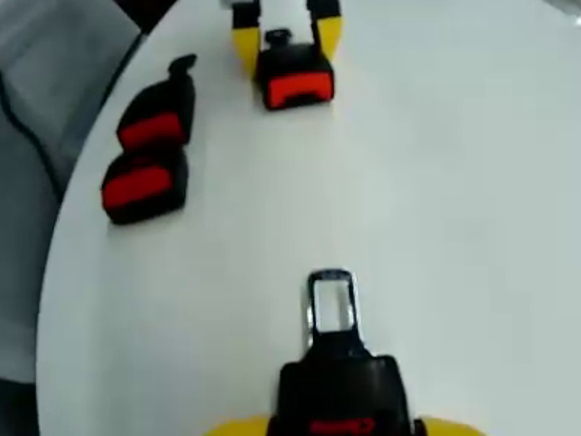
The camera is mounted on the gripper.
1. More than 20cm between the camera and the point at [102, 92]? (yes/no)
Yes
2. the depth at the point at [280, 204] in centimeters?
17.8
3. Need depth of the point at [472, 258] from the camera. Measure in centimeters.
15.2
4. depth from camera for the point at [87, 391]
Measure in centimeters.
12.7
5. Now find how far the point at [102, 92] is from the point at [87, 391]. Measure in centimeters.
30.5
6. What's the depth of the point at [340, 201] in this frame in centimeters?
17.6
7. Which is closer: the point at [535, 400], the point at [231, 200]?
point at [535, 400]
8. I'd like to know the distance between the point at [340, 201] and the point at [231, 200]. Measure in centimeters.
6.2
